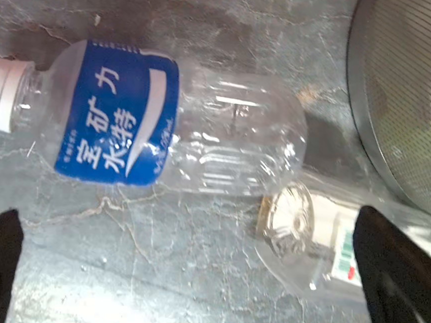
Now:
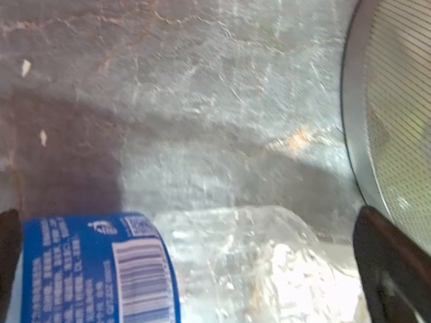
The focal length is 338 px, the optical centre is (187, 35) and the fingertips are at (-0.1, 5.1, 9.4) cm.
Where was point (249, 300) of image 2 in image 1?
[259, 214]
